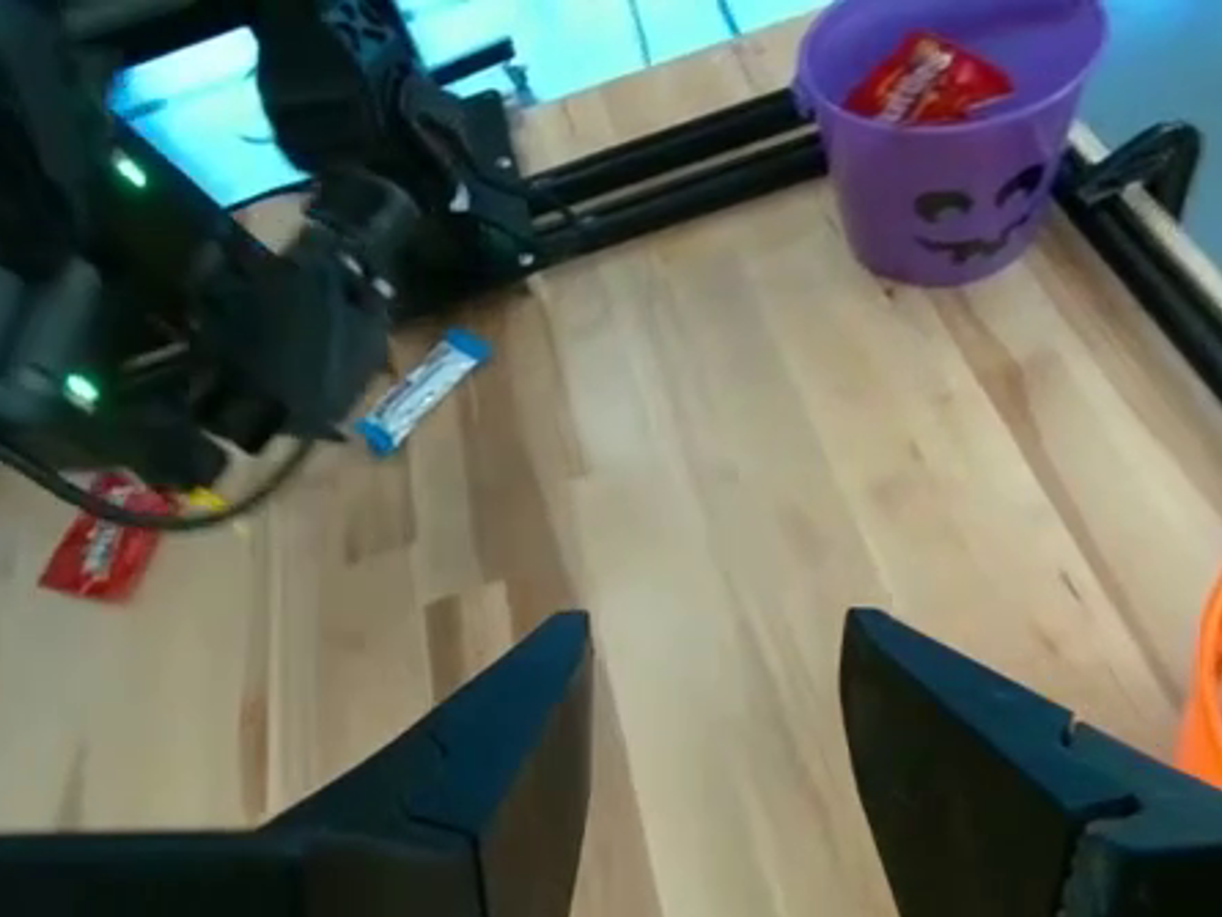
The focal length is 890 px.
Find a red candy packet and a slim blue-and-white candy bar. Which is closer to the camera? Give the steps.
Red candy packet: pixel (932, 83), depth ~ 43.8 cm
Slim blue-and-white candy bar: pixel (459, 352), depth ~ 54.8 cm
Depths: 43.8 < 54.8
Closer: red candy packet
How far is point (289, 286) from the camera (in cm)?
37.0
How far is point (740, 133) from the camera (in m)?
0.596
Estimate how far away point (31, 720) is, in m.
0.479
